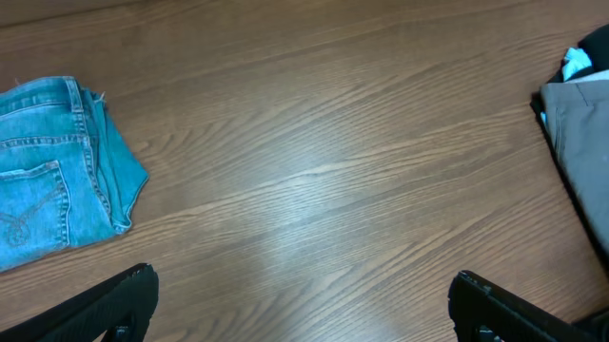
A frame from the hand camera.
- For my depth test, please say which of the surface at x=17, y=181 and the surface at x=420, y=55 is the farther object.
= surface at x=420, y=55
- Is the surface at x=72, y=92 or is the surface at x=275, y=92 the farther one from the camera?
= surface at x=275, y=92
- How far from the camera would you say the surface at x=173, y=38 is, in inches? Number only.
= 20.7
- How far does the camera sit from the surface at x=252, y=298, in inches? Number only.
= 17.6
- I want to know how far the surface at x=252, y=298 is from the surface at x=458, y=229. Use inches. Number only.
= 13.6
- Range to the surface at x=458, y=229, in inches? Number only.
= 20.0
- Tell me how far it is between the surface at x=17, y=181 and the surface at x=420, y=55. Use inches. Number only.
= 26.0
